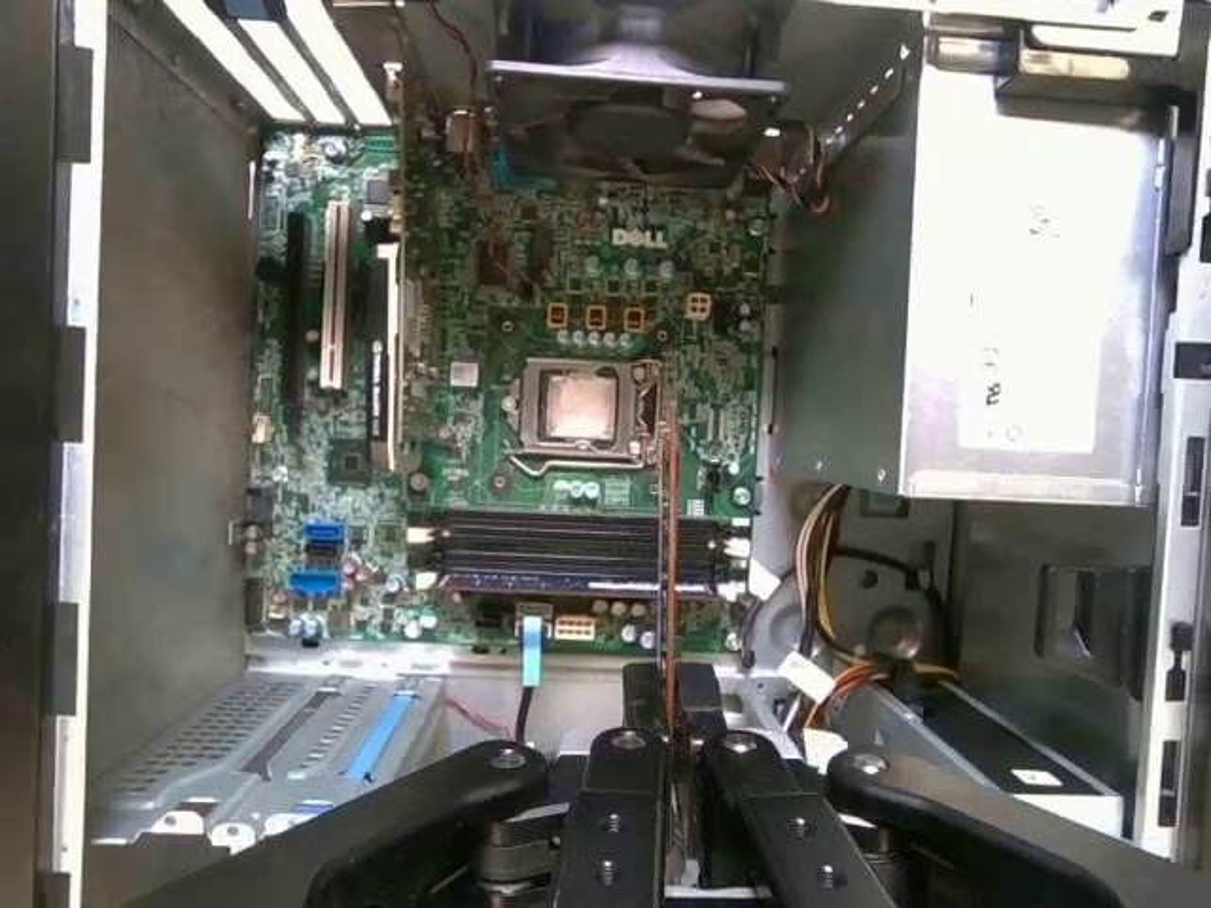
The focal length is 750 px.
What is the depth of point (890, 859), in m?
0.099
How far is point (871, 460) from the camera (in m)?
0.249
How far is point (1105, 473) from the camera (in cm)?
23.1
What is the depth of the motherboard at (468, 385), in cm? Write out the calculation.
Actual size ≈ 24.3 cm
Opposite edges: (255, 376), (758, 398)
Apparent size = √((758 − 255)² + (398 − 376)²) = 503 px
Distance = focal length × actual size / apparent size = 750 × 24.3 / 503 = 36.2 cm
